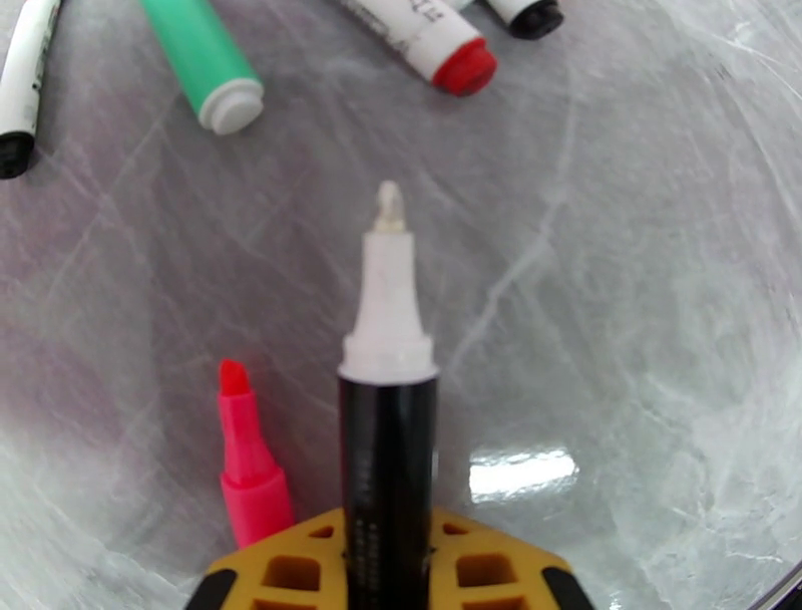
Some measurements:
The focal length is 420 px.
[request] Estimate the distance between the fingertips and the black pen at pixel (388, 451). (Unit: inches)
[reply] 1.8
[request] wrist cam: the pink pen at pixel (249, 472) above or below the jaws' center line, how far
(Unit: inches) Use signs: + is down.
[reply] -0.7
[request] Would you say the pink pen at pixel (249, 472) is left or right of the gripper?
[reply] left
